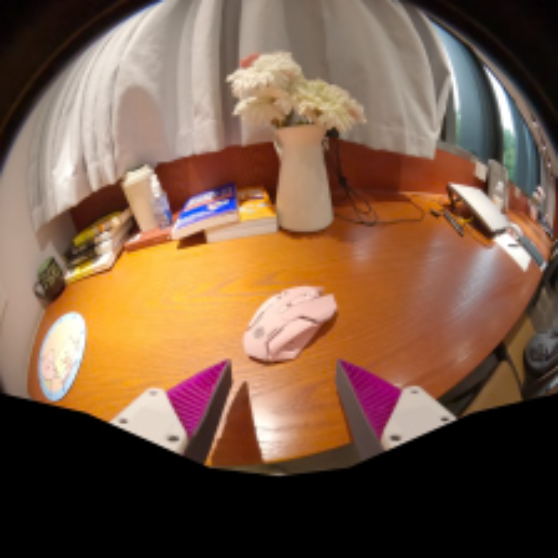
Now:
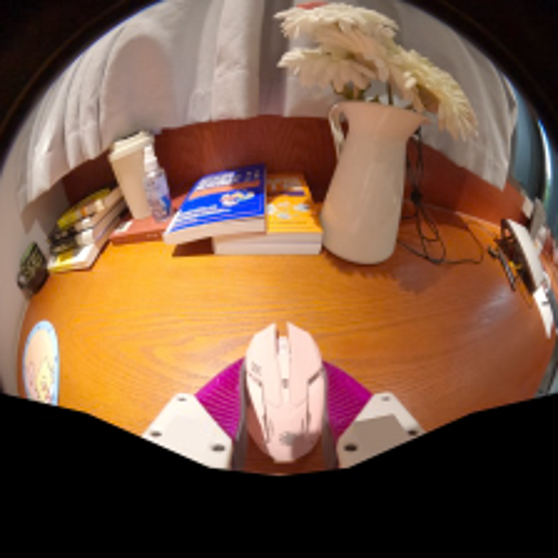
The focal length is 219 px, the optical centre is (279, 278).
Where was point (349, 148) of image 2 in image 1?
[285, 158]
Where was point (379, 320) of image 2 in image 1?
[321, 259]
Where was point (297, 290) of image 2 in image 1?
[264, 252]
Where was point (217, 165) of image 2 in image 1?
[200, 188]
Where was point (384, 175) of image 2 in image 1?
[308, 170]
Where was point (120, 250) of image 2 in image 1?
[134, 253]
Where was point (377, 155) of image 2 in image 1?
[300, 158]
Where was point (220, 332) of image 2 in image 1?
[215, 280]
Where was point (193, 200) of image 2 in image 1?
[187, 211]
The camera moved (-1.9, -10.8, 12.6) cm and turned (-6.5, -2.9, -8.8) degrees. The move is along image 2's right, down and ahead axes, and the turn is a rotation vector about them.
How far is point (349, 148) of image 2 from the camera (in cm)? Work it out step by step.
Match in image 1: (285, 158)
Lens distortion: too large to triangulate
Estimated depth ≈ 22.1 cm
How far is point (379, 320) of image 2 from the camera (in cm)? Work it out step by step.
Match in image 1: (321, 259)
Lens distortion: too large to triangulate
Estimated depth ≈ 23.2 cm
